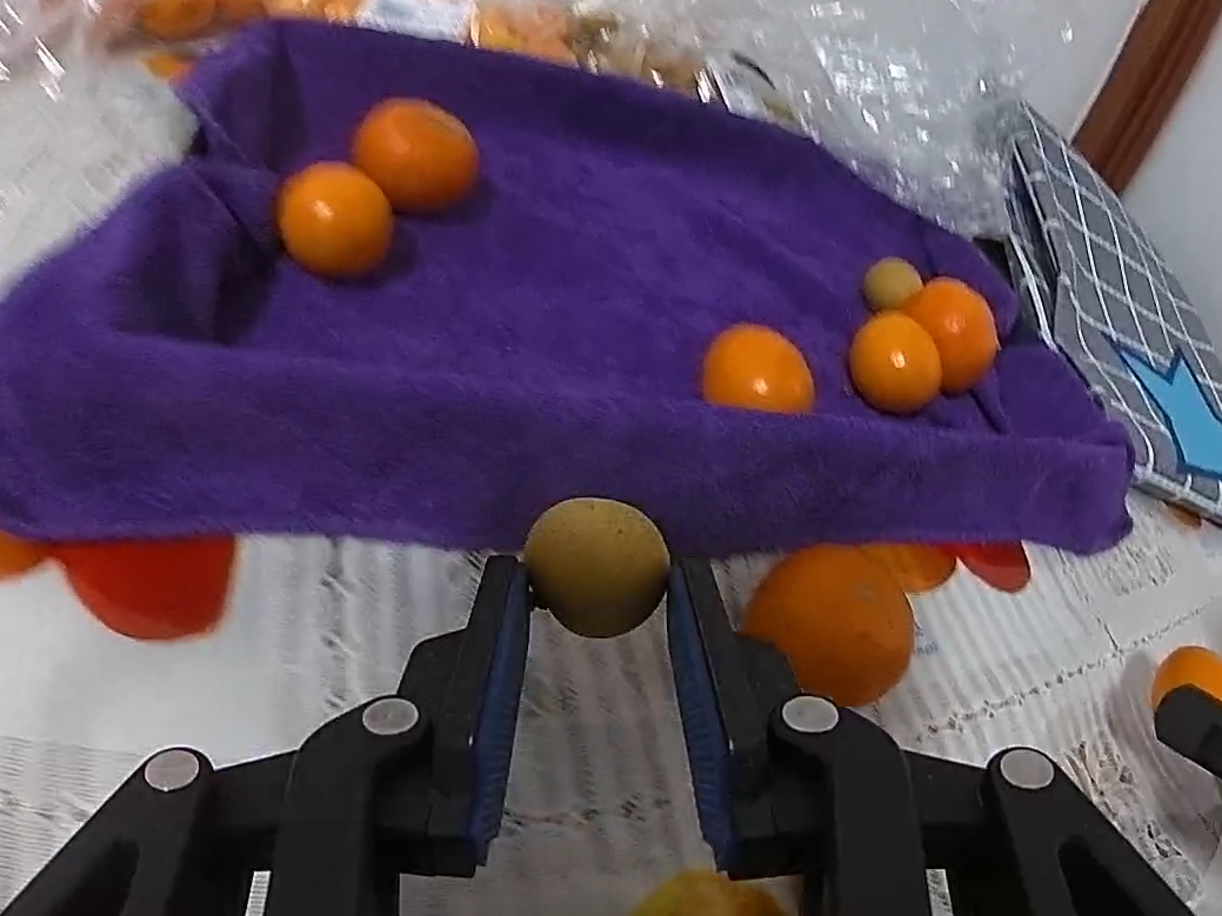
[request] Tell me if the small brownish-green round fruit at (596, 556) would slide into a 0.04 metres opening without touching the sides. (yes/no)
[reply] Yes.
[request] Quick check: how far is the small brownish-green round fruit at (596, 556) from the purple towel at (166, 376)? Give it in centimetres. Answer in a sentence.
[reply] The distance separating the small brownish-green round fruit at (596, 556) and the purple towel at (166, 376) is roughly 8.5 centimetres.
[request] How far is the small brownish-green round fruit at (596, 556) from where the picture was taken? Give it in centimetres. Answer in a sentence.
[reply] From where the picture was taken, the small brownish-green round fruit at (596, 556) is about 12.1 centimetres away.
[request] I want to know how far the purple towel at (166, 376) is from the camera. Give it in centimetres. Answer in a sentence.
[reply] In camera coordinates, the purple towel at (166, 376) has a depth of 11.7 centimetres.
